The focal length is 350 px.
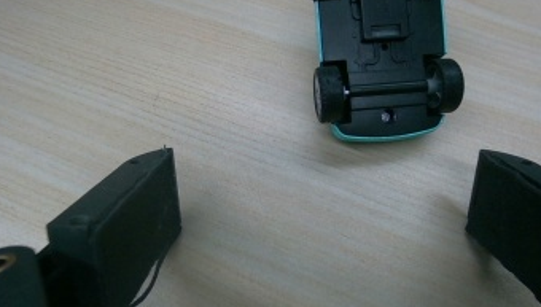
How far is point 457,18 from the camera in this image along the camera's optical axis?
13.4cm

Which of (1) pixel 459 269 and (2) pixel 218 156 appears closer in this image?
(1) pixel 459 269

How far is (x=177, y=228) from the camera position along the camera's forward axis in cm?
9.9

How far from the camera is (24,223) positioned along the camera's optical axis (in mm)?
107

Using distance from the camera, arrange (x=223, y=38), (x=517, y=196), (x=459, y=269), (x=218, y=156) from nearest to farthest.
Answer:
(x=517, y=196)
(x=459, y=269)
(x=218, y=156)
(x=223, y=38)

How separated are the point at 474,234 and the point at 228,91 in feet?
0.296

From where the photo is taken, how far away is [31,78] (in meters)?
0.132

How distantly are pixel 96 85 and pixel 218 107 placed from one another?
1.84 inches

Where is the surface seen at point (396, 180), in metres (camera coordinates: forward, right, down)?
(0.105, 0.039, 0.008)

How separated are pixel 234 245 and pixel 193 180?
0.025m

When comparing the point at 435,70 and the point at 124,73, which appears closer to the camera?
the point at 435,70

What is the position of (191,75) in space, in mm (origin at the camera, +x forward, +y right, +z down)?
(128, -29, -29)

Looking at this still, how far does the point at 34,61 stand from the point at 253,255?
0.370 ft

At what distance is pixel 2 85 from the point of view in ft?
0.432

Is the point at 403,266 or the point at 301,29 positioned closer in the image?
the point at 403,266

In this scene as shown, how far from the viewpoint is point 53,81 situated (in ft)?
0.429

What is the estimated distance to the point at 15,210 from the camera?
0.357 ft

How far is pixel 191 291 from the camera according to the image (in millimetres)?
95

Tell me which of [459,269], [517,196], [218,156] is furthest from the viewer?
[218,156]

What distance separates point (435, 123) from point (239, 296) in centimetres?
7.5

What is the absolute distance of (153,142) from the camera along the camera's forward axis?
117 mm

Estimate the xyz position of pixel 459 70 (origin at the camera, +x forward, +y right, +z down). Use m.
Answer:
(0.094, 0.054, -0.024)

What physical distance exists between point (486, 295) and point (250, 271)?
0.063m
